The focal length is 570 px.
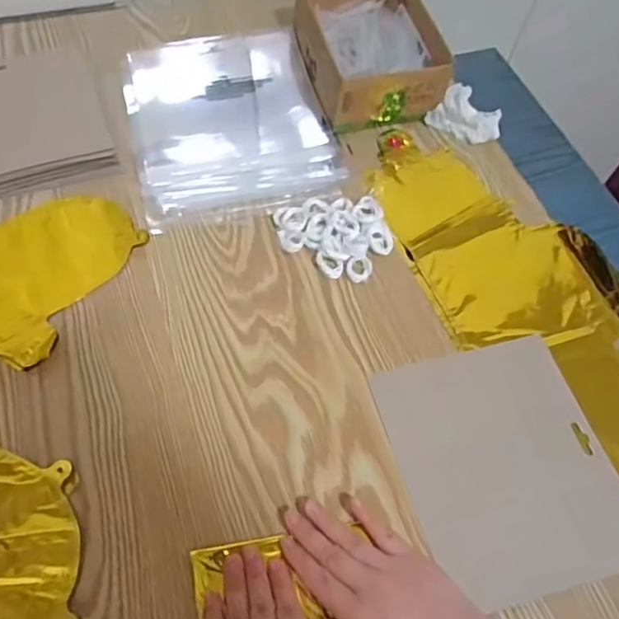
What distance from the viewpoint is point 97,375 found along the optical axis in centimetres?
46.6

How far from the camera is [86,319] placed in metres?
0.490

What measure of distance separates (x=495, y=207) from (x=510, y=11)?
64.3 centimetres

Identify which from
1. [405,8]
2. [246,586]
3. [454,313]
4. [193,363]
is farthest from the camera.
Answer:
[405,8]

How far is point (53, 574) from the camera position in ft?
1.253

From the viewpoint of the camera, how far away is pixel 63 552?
389mm

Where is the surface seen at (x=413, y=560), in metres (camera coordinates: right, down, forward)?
(0.073, 0.178, 0.407)

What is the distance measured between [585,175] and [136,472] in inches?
22.90

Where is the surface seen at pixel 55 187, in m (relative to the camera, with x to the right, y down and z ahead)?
(-0.255, -0.123, 0.561)

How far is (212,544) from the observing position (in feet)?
1.341

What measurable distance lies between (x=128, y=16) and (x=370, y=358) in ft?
1.754

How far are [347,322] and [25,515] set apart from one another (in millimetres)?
301

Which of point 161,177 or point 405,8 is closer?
point 161,177

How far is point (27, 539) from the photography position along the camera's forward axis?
15.49 inches

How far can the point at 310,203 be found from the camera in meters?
0.574

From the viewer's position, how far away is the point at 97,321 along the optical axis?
0.491m

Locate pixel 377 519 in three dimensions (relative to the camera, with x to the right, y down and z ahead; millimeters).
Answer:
(51, 158, 429)

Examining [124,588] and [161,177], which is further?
[161,177]

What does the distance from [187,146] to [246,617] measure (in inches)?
17.67

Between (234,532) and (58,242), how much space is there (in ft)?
1.019

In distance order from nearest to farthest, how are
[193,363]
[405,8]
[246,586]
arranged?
[246,586] → [193,363] → [405,8]

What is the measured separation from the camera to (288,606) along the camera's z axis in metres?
0.380

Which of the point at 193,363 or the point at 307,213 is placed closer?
the point at 193,363
